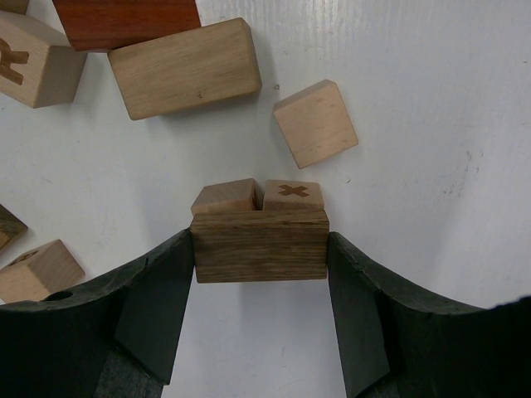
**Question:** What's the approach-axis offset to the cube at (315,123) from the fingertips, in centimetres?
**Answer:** Close to 3.5 centimetres.

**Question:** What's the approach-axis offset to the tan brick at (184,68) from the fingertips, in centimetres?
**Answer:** Close to 4.7 centimetres.

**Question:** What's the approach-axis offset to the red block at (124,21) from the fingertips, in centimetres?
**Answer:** Close to 5.8 centimetres.

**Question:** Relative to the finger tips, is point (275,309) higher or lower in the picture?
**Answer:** In the picture, point (275,309) appears lower than the finger tips.

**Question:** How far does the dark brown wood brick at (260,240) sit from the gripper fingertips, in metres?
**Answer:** roughly 0.008 metres

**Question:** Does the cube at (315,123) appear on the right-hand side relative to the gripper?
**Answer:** yes

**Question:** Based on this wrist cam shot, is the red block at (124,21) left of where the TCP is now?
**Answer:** yes

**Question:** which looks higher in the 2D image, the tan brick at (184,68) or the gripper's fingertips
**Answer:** The tan brick at (184,68) is higher in the 2D image.

